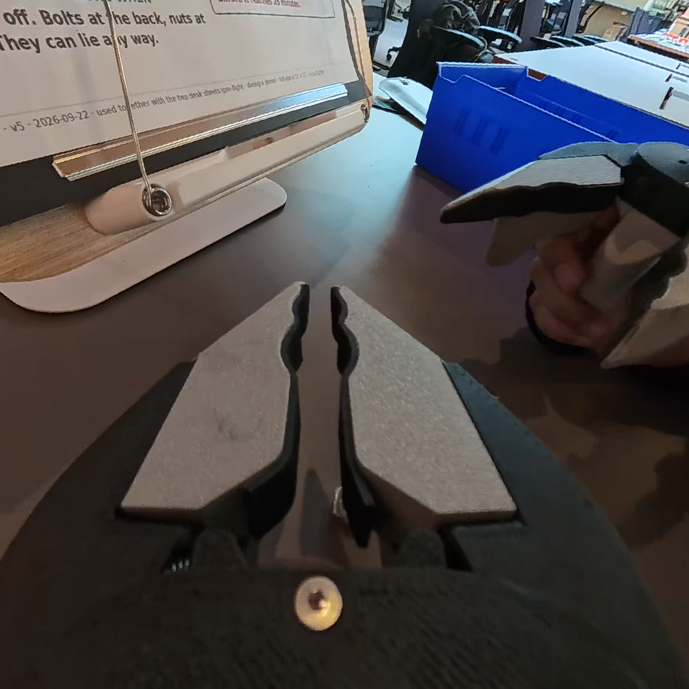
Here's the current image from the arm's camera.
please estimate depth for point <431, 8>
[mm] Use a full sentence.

The photo places point <431, 8> at a depth of 1783 mm.

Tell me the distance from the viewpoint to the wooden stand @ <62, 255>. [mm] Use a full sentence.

The camera is separated from the wooden stand @ <62, 255> by 134 mm.

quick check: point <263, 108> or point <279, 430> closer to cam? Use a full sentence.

In the comparison between point <263, 108> and point <279, 430>, the closer to the camera is point <279, 430>.

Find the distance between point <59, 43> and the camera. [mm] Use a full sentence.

The distance between the lens and point <59, 43> is 124 mm.

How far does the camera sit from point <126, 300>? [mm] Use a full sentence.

Along the camera's viewing axis, point <126, 300> is 226 mm out.

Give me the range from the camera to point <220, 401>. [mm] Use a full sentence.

The photo places point <220, 401> at a depth of 84 mm.

